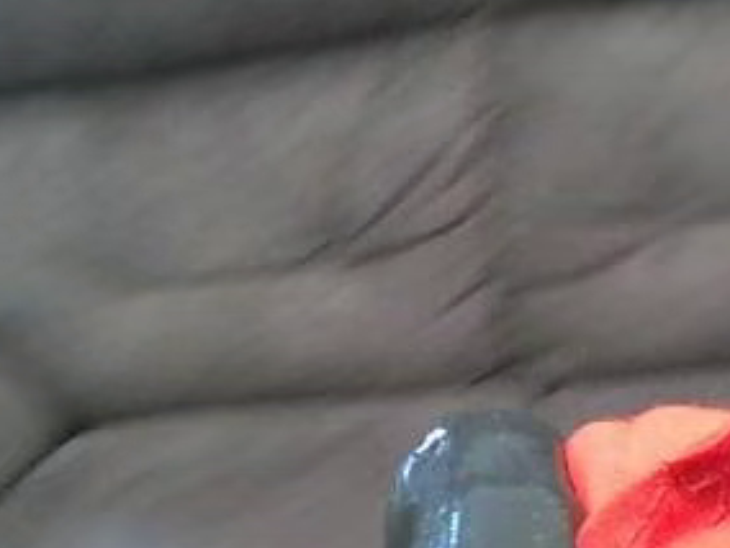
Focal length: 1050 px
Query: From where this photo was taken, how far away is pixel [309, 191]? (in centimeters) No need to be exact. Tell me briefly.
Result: Pixel [309, 191] sits about 93 cm away.
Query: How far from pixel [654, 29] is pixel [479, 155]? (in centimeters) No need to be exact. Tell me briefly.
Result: roughly 18 cm
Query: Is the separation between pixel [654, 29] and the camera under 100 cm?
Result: yep
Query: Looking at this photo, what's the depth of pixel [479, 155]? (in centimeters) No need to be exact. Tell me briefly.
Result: Pixel [479, 155] sits about 90 cm away.
